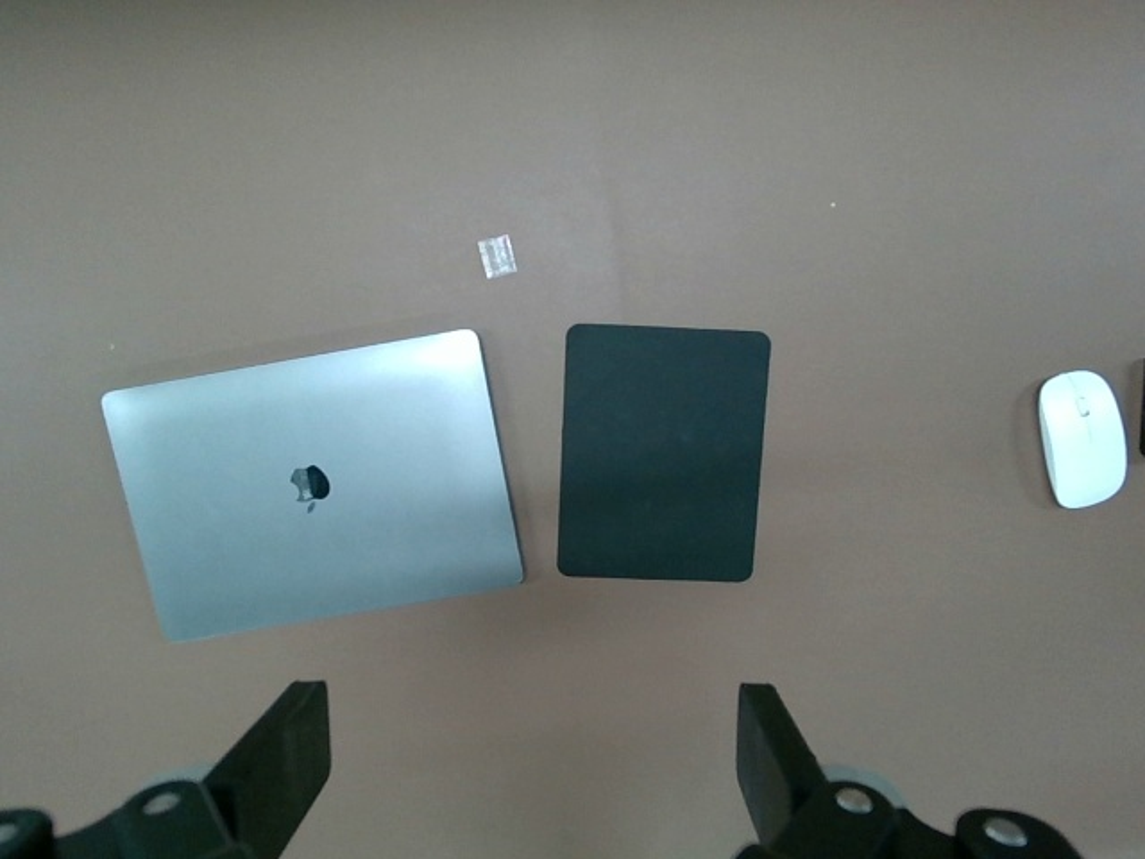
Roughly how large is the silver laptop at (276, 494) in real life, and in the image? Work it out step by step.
True size ≈ 30.0 cm
Edge pixels: (133, 520), (500, 455)
Size in the image = √((500 - 133)² + (520 - 455)²) = 373 px
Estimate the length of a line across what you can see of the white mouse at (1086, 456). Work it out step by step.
True size ≈ 10.8 cm
Edge pixels: (1072, 371), (1094, 503)
Size in the image = √((1094 - 1072)² + (503 - 371)²) = 134 px
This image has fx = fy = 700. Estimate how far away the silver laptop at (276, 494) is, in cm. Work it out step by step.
Distance = focal length · true size / size in the image = 700 · 30.0 / 373 = 56.3 cm
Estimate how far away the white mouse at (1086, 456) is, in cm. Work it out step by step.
Distance = focal length · true size / size in the image = 700 · 10.8 / 134 = 56.4 cm
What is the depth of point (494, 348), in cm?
54.8
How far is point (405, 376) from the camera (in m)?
0.54
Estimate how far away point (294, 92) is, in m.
0.52
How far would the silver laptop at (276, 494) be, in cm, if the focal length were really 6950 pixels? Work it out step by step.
Distance = focal length · true size / size in the image = 6950 · 30.0 / 373 = 559.0 cm
